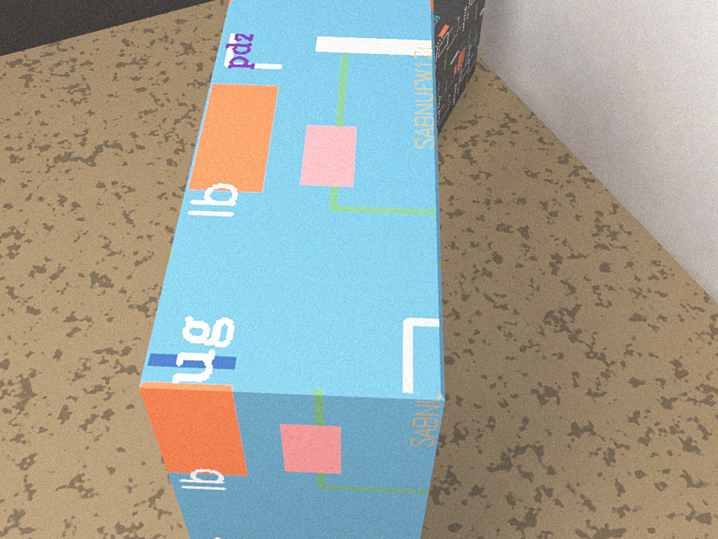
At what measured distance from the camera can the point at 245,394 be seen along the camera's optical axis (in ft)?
0.489

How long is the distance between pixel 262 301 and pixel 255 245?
0.014 m

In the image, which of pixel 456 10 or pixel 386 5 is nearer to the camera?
pixel 386 5

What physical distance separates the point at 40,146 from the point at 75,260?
0.124 m

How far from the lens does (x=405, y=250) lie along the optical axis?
16.9 centimetres

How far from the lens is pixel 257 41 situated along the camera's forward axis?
0.211 m

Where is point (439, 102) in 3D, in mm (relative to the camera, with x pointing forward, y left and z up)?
(630, -59, 123)

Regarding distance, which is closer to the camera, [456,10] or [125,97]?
[456,10]

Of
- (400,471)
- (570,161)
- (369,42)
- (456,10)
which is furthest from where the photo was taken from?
(570,161)

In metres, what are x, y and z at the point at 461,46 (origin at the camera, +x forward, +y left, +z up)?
(0.640, -0.077, 0.166)

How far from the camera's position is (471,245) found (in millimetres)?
593

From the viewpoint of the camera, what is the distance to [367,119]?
7.61 inches

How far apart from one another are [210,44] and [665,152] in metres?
0.382

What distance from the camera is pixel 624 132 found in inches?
25.90

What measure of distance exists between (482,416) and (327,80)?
342 mm

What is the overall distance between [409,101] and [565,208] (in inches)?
17.37

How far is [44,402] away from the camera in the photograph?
50.9 cm

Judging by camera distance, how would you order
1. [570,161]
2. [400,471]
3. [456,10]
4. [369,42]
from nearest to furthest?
[400,471], [369,42], [456,10], [570,161]

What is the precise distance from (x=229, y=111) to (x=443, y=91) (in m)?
0.458

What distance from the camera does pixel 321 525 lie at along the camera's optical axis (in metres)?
0.191

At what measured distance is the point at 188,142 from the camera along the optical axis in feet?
2.150

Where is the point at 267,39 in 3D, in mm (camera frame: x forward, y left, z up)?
(212, 23, 57)

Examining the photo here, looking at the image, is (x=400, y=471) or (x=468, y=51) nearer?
(x=400, y=471)
